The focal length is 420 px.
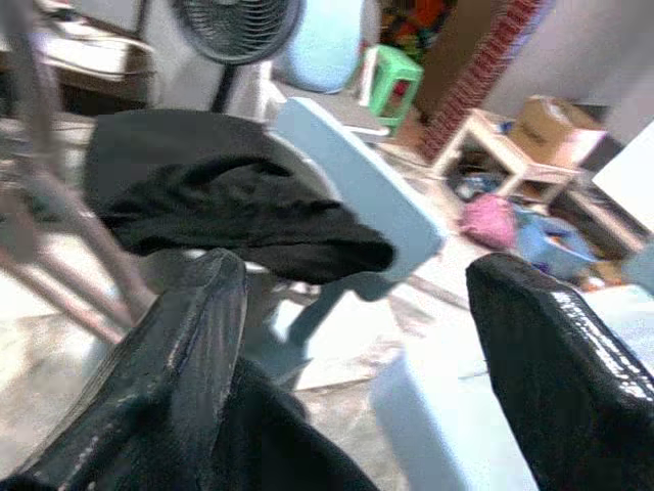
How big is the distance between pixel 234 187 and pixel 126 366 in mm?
464

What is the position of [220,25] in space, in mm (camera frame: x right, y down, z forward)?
(-212, -435, 822)

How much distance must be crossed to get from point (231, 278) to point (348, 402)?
1.066 meters

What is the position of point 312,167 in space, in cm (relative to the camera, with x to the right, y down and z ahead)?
(-2.2, -12.0, 66.7)

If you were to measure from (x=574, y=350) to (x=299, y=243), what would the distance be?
447 mm

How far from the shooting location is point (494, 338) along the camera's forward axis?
0.090 meters

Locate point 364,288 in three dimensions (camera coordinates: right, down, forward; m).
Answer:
(0.061, 0.075, 0.652)

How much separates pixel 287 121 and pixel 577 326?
716mm

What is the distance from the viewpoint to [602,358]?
0.062m

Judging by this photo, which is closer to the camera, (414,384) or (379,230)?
(414,384)

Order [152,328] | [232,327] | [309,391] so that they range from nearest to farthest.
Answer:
1. [152,328]
2. [232,327]
3. [309,391]

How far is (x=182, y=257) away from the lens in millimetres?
427

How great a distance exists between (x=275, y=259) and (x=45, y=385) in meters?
0.668

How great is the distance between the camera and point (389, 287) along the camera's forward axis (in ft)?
2.085

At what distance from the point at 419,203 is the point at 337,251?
0.540ft

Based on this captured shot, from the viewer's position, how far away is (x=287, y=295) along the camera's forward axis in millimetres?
494

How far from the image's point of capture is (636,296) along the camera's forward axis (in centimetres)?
114.2

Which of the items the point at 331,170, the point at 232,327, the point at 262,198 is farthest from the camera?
the point at 331,170

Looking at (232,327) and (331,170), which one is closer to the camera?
(232,327)

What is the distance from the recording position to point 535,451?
0.075m

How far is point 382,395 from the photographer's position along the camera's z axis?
0.239 meters

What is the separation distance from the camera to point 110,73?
921 millimetres
